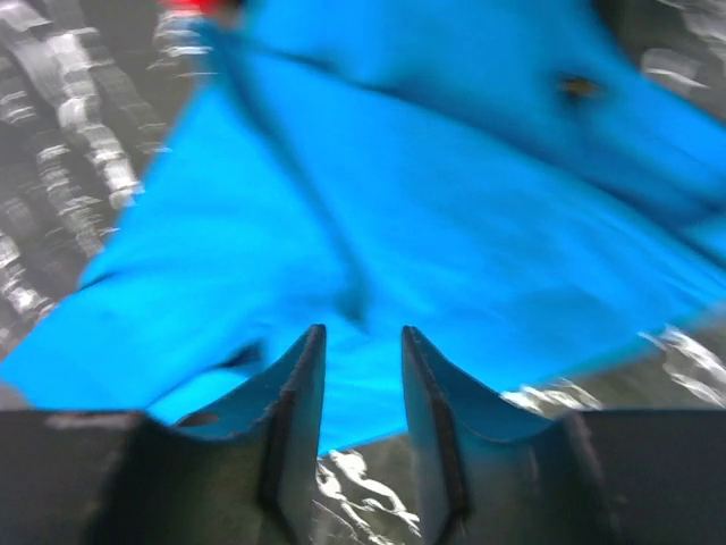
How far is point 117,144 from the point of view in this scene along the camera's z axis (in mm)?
271

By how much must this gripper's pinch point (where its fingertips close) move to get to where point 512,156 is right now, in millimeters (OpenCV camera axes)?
(61, -69, 33)

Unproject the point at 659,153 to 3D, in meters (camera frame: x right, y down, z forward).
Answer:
(0.108, -0.046, 0.162)

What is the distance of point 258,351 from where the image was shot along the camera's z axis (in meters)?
0.303

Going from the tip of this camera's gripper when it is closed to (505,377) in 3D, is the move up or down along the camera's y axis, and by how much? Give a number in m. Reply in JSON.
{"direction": "down", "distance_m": 0.033}

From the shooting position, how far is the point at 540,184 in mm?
183

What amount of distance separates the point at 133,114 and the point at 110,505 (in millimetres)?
273

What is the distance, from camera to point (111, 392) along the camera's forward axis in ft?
1.372

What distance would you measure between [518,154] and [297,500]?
0.495 ft

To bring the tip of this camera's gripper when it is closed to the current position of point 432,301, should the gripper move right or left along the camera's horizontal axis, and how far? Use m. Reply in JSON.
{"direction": "right", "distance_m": 0.035}

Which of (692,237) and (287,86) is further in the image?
(287,86)

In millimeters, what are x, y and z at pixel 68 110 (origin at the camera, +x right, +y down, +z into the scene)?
(-186, -104, 273)

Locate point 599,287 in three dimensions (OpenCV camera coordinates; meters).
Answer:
(0.101, 0.005, 0.192)

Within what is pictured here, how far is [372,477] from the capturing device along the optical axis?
32.6cm

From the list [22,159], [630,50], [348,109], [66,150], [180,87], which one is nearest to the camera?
[630,50]

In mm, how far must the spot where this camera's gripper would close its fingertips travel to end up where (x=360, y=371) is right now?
129

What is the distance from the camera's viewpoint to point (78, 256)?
0.341 metres

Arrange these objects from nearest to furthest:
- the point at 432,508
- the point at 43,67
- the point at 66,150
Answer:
the point at 432,508, the point at 43,67, the point at 66,150

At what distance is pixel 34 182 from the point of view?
32.1 cm

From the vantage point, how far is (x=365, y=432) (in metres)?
0.292

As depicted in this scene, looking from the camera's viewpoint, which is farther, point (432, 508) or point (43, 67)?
point (43, 67)

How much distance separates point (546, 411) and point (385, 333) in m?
0.096

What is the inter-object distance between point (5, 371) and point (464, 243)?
0.544 metres

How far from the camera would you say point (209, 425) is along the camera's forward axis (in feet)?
0.230

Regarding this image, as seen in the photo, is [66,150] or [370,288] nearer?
[370,288]

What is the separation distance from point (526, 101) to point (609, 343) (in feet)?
0.374

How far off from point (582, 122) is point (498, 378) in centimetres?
13.1
